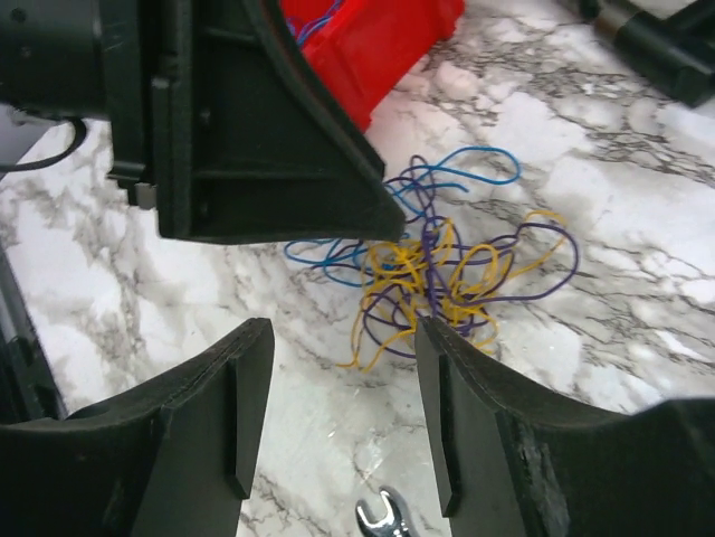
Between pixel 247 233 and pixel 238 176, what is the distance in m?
0.02

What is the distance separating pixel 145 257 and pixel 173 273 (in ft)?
0.13

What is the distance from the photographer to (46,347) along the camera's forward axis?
1.180ft

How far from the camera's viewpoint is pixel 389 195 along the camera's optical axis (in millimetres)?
160

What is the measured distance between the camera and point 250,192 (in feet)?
0.48

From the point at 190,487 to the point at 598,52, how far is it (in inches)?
12.15

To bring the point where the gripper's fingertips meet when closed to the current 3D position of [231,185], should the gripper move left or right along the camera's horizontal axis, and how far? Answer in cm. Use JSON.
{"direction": "left", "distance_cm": 3.7}

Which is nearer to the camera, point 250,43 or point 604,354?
point 250,43

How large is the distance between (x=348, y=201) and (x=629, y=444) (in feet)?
0.42

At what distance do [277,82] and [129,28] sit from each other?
0.134ft

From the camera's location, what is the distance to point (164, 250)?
1.138ft

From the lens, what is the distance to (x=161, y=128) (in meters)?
0.12

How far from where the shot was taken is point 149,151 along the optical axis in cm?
13.4

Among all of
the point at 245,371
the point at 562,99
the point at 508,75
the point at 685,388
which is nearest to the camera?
the point at 245,371

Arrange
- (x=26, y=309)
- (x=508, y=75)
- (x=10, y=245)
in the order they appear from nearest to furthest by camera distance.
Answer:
(x=508, y=75) < (x=26, y=309) < (x=10, y=245)

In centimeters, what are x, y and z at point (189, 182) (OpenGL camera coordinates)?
(-5.1, 2.6, -13.0)

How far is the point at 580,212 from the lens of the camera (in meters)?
0.23

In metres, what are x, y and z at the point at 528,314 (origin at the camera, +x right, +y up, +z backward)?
(0.087, -0.023, -0.226)

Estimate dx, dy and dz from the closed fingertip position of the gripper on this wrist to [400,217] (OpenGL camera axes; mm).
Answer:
(21, 40, -16)

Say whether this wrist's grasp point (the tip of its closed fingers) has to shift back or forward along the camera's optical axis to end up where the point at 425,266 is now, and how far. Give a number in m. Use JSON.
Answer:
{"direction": "forward", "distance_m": 0.095}

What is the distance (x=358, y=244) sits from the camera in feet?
0.91

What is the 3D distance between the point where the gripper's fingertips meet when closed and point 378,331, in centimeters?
10.7

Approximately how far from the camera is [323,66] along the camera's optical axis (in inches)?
9.88

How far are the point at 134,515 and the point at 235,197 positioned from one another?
104mm

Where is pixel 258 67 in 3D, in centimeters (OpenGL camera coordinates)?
(-3.0, 6.0, -12.8)

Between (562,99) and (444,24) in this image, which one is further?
(444,24)

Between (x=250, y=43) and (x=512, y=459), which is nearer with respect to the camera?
(x=512, y=459)
